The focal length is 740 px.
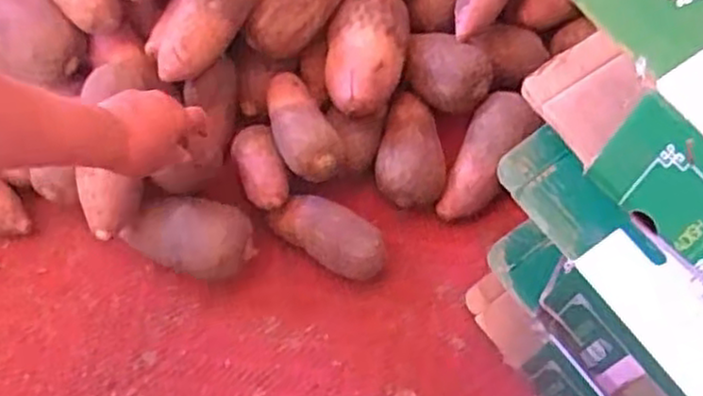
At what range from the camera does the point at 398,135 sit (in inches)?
30.71

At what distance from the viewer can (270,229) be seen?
754 millimetres

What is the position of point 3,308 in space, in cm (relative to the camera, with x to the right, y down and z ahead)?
(-34.9, 11.1, 73.6)

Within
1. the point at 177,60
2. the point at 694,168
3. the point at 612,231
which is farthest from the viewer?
the point at 177,60

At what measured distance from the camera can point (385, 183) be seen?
767 mm

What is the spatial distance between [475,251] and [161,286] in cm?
33.0

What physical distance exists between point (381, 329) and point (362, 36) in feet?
0.982

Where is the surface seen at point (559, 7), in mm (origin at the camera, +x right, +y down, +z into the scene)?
(223, -205, 800)

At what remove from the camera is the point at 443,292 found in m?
0.770

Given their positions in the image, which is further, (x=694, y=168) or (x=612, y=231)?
(x=612, y=231)

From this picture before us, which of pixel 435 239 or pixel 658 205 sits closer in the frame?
pixel 658 205

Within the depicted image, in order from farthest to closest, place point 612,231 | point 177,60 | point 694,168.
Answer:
1. point 177,60
2. point 612,231
3. point 694,168

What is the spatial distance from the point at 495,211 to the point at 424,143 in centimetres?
11.1

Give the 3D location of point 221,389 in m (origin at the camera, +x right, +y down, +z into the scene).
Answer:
(-0.128, 0.188, 0.723)

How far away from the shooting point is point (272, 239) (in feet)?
2.526

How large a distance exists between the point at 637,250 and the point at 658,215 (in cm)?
9.6

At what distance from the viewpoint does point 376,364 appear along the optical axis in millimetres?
736

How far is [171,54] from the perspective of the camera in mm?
709

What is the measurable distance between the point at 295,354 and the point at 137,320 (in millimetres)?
165

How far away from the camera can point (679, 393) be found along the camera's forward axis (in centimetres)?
47.3

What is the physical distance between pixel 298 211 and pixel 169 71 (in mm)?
187

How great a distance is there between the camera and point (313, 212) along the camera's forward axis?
74.4 cm

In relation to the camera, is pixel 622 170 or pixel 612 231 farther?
pixel 612 231
